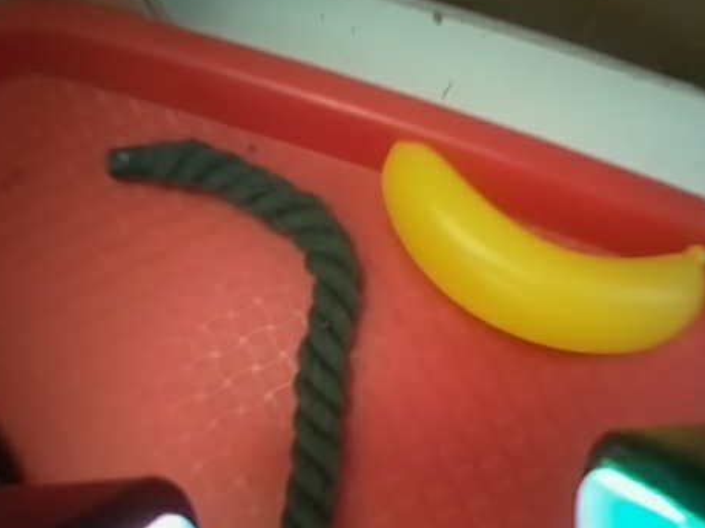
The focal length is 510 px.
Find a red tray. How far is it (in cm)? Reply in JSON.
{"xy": [119, 321], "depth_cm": 13.8}
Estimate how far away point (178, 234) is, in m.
0.141
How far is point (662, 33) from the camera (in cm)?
15.4
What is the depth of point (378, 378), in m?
0.138
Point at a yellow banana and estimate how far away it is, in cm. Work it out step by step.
Pixel: (555, 297)
Edge pixels: (389, 211), (690, 320)
Size in pixels = √((690 - 389)² + (320 - 211)²) = 320 px
Actual size ≈ 8.2 cm
Depth = focal length · actual size / size in pixels = 510 · 8.2 / 320 = 13.1 cm
